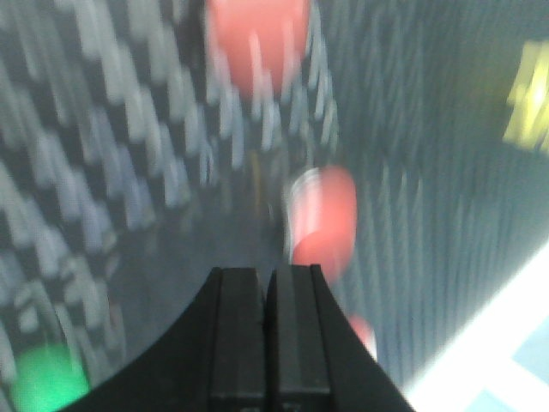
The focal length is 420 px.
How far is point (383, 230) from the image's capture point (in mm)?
281

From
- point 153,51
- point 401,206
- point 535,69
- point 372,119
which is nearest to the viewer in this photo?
point 153,51

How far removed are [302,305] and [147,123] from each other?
102 mm

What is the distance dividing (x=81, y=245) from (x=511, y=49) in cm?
29.7

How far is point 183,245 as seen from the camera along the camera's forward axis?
0.622 feet

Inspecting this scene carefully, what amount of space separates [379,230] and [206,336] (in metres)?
0.22

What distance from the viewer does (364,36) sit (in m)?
0.21

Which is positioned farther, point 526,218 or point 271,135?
point 526,218

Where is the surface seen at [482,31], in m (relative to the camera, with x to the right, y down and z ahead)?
(0.135, -0.097, 0.264)

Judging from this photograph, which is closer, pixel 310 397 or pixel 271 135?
pixel 310 397

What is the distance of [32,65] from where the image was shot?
139 mm

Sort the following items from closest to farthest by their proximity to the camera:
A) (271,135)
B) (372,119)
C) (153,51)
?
(153,51)
(271,135)
(372,119)

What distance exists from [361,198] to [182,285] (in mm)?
119

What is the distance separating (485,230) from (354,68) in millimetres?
250

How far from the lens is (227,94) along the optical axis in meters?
0.18

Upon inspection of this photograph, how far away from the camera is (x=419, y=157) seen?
0.901ft

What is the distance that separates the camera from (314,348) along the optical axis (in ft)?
0.26

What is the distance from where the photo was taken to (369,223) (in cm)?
26.9

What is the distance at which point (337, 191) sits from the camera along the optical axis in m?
0.23

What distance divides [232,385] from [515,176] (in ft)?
1.27

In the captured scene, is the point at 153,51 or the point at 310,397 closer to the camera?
the point at 310,397

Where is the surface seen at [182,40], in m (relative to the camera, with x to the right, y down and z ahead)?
(-0.030, -0.054, 0.158)

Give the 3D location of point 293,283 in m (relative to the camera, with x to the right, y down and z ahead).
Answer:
(0.007, 0.023, 0.101)
